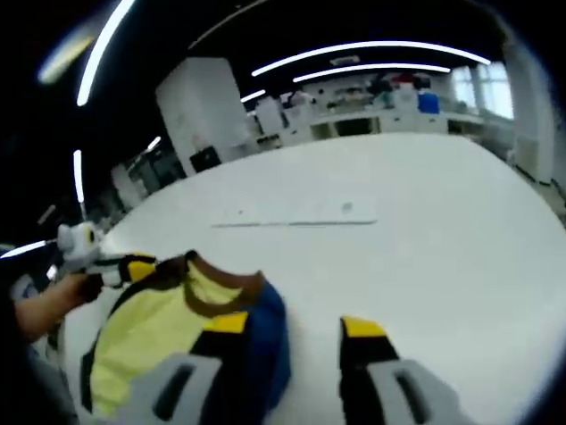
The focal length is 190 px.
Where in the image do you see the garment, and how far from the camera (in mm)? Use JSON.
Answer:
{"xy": [158, 333], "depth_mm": 156}

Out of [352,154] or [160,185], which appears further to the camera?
[160,185]

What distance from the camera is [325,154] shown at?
1.711 ft

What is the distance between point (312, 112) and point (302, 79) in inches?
139.71

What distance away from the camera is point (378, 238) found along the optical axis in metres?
0.185

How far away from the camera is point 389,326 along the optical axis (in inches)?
4.14

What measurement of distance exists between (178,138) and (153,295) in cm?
310.2

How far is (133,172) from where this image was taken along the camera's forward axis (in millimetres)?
3869

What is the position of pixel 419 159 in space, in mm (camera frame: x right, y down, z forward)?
(291, -123, 318)

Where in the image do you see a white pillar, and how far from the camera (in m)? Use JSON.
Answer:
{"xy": [207, 111], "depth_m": 2.300}

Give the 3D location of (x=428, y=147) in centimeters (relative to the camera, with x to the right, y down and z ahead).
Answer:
(37.3, -18.0, 36.1)

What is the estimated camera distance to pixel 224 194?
50.3cm

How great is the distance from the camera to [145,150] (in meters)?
4.017

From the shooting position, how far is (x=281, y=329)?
121 millimetres

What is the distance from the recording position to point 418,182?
0.248 metres

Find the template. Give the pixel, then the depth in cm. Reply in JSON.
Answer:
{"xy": [292, 222], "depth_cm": 26.9}

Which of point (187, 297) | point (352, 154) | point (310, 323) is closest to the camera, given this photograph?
point (310, 323)

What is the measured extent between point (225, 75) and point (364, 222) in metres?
3.533

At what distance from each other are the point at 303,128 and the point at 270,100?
21.05 inches

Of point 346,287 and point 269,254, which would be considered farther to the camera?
point 269,254
